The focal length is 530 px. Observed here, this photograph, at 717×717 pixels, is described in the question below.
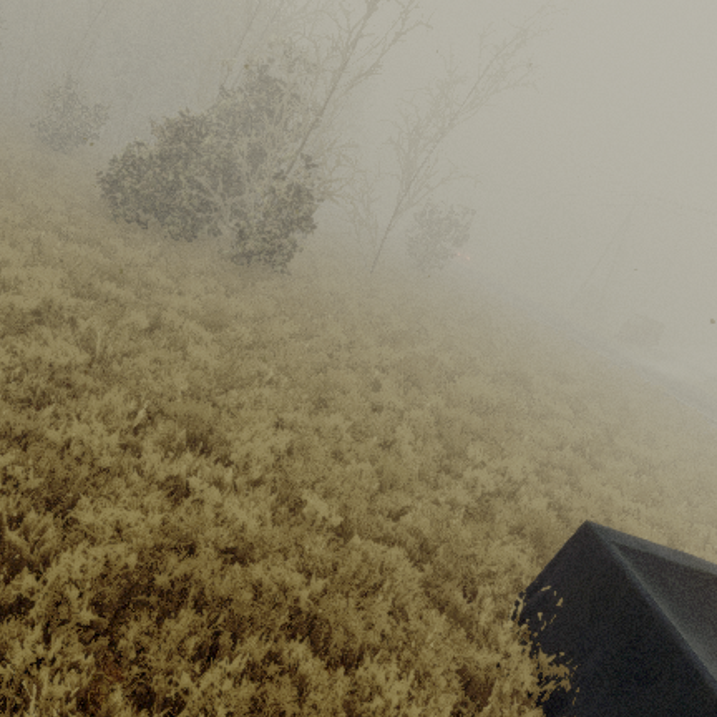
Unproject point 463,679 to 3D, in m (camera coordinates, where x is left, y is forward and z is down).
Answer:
(-0.93, 5.06, 2.81)

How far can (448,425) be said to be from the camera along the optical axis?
985 centimetres

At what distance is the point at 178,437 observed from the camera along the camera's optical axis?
6.37 metres

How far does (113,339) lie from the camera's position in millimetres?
8111

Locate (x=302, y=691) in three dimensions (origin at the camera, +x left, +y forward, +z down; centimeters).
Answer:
(43, 430, 248)

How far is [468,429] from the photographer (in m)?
10.1

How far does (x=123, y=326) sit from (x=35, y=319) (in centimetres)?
131

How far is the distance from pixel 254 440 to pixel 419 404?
4280 mm

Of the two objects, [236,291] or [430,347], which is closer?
[236,291]

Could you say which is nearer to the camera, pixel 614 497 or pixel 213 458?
pixel 213 458

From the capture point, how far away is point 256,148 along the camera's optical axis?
16.0 m

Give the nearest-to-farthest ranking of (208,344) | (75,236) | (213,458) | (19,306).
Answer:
(213,458) < (19,306) < (208,344) < (75,236)

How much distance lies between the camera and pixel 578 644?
199 inches

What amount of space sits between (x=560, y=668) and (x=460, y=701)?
983mm

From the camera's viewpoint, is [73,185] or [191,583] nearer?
[191,583]

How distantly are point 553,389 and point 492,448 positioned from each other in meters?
7.73

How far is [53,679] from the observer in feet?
11.3

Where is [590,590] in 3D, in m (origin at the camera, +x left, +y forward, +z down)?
(-2.14, 5.20, 2.10)

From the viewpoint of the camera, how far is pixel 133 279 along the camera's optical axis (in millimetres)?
10998

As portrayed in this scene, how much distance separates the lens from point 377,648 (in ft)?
16.1

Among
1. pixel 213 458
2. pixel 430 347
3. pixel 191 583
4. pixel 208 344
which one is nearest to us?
pixel 191 583

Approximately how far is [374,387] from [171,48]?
1235 inches
